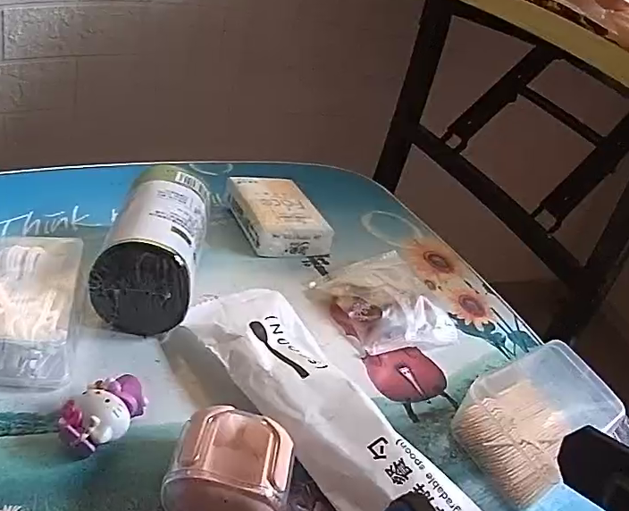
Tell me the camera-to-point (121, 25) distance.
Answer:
64.5 centimetres
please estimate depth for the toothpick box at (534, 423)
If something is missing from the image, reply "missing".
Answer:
24.6 centimetres
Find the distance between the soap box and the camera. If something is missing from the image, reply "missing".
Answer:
32.6 centimetres
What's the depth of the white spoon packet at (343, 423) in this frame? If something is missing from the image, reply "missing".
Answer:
20.4 centimetres
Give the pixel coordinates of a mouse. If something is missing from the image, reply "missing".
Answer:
missing
